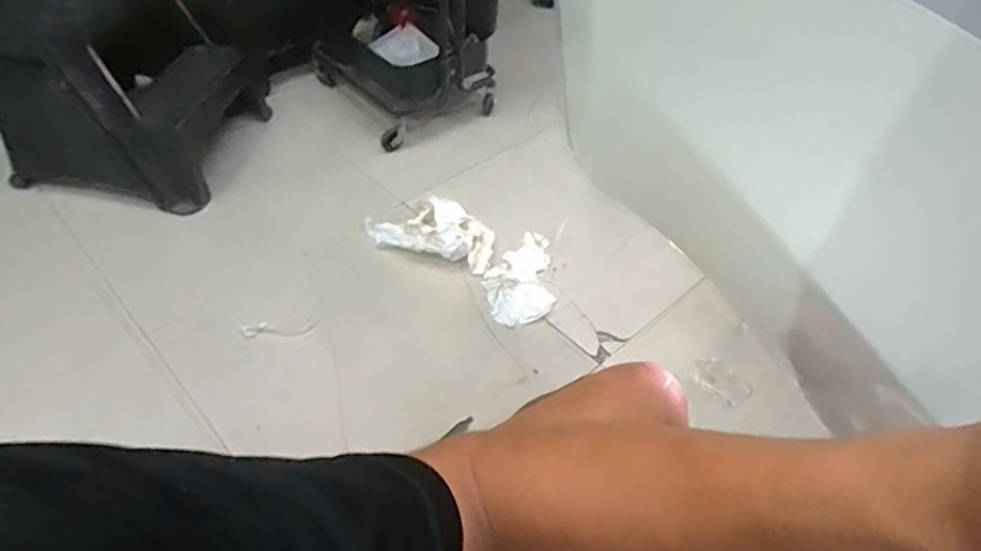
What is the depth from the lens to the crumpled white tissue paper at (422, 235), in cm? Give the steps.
Edges: (365, 220), (490, 259)
Actual span across the line of sight ~ 29.1 cm
Span in the image = sqrt((490 - 365)**2 + (259 - 220)**2) = 131 px
Focal length ~ 640 px
Depth = focal length * actual span / span in the image = 640 * 29.1 / 131 = 142.2 cm
